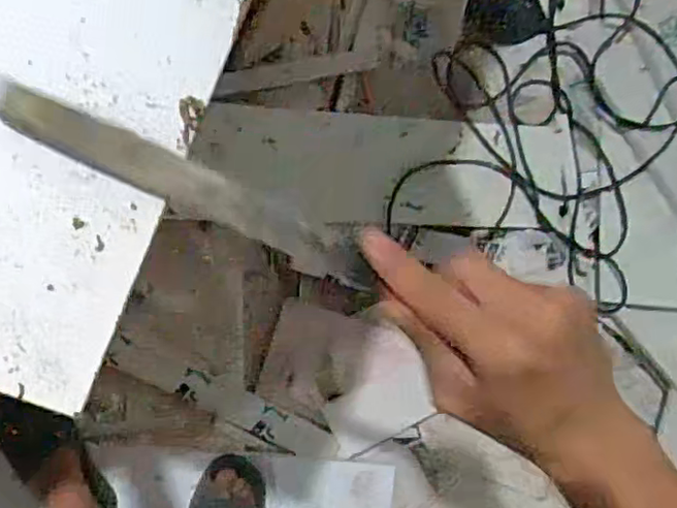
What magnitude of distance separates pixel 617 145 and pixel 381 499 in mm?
758

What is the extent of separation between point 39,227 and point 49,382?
0.232ft

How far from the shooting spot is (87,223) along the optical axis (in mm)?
289

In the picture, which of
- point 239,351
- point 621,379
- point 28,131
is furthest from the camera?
point 621,379

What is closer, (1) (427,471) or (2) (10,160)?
(2) (10,160)

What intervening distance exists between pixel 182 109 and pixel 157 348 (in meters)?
0.850

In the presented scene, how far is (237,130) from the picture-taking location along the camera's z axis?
1069mm

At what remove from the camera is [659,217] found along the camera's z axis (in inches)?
55.71

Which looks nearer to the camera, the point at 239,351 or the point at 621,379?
the point at 239,351

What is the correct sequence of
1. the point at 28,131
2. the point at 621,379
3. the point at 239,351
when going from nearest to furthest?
the point at 28,131
the point at 239,351
the point at 621,379

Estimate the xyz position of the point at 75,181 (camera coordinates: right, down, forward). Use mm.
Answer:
(-119, -32, 286)

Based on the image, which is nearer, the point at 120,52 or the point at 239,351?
the point at 120,52

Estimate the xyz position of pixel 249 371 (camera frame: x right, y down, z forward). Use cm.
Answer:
(-15.6, 20.1, 109.6)

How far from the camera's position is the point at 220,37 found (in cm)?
30.0

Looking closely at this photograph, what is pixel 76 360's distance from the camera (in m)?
0.290

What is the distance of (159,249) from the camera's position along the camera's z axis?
1073mm

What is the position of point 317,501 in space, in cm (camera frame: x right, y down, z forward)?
(-4.0, 42.9, 110.8)

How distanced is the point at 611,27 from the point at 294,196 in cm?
64.0

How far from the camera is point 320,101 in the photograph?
3.624 feet

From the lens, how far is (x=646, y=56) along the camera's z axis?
121.6cm

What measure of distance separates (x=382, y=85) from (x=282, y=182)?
0.234 metres

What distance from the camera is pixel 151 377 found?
107.6 cm

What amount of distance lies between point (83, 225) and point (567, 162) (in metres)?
1.047
